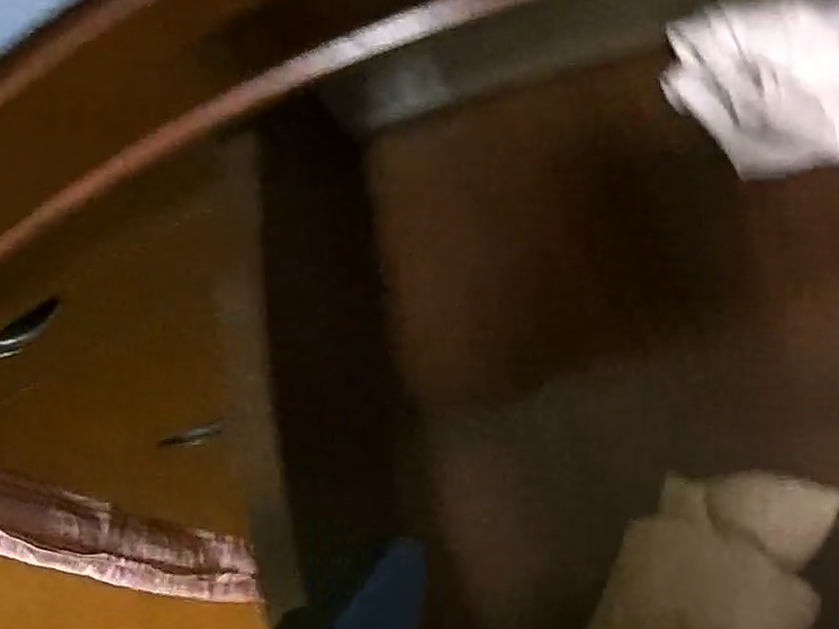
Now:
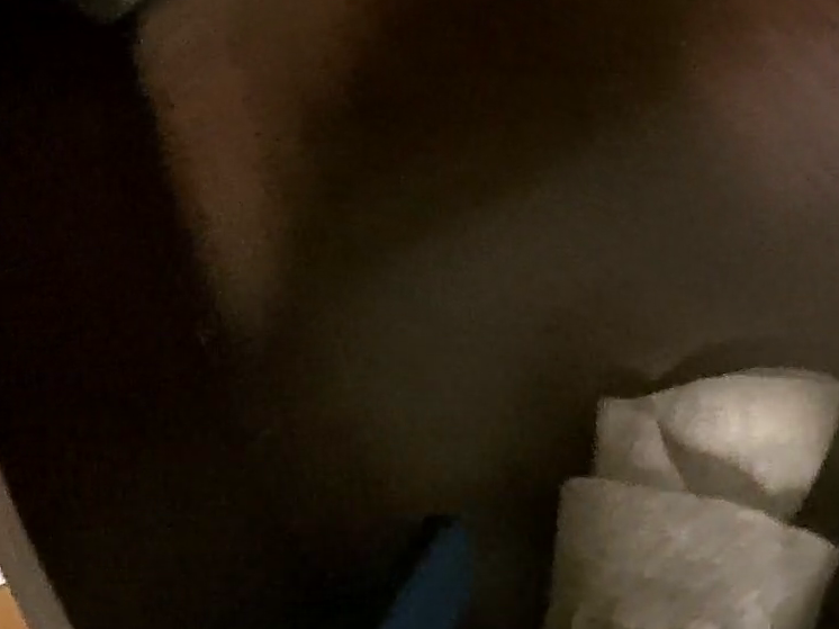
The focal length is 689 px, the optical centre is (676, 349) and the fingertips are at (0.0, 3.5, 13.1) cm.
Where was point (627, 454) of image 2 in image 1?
[677, 511]
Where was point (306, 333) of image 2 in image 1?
[475, 407]
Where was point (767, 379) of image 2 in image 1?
[785, 481]
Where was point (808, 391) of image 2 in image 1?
[813, 494]
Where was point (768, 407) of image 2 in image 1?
[782, 500]
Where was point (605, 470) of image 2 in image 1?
[659, 518]
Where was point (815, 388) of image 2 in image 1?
[819, 493]
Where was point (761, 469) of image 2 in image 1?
[770, 540]
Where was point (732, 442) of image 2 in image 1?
[752, 518]
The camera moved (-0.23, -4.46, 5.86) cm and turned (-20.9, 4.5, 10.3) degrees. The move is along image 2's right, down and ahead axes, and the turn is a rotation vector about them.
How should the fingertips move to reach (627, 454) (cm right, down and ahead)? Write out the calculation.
Same point in image 1: (677, 511)
Lens distortion: small
With the camera's turn undone = (677, 511) rotated by (20.9, -4.5, -10.3) degrees = (629, 260)
Parallax in y = 260 - 454 = -194 px
Pixels from centre = 260 - 349 = -89 px
Depth = (focal length * move down - pixels from centre * move ahead) / parallax = (689 * (-4.46) - (-89) * 5.86) / (-194) = (-3072.94 - (-521.54)) / (-194) = -2551.4 / (-194) = 13.2 cm
Right of the camera = (x - centre x) * depth / focal length = (627 - 676) * 13.2 / 689 = -0.9 cm
Down from the camera = (y - centre y) * depth / focal length = (454 - 349) * 13.2 / 689 = 2.0 cm
From the fingertips = (right, down, depth) - fingertips = (-0.9, 2.0, 13.2) - (0.0, 3.5, 13.1) = (-0.9, -1.5, 0.1) cm
If I closed now, would that point be between the fingertips? maybe
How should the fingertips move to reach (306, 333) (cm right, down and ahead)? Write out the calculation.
Same point in image 1: (475, 407)
Lens distortion: large, but it mostly cancels out here
With the camera's turn undone = (475, 407) rotated by (20.9, -4.5, -10.3) degrees = (399, 193)
Parallax in y = 193 - 333 = -140 px
Pixels from centre = 193 - 349 = -156 px
Depth = (focal length * move down - pixels from centre * move ahead) / parallax = (689 * (-4.46) - (-156) * 5.86) / (-140) = (-3072.94 - (-914.16)) / (-140) = -2158.78 / (-140) = 15.4 cm
Right of the camera ≈ -9.2 cm
Down from the camera ≈ -0.4 cm
From the fingertips = (right, down, depth) - fingertips = (-9.2, -0.4, 15.4) - (0.0, 3.5, 13.1) = (-9.2, -3.9, 2.3) cm
If I closed now, would that point be between the fingertips? no
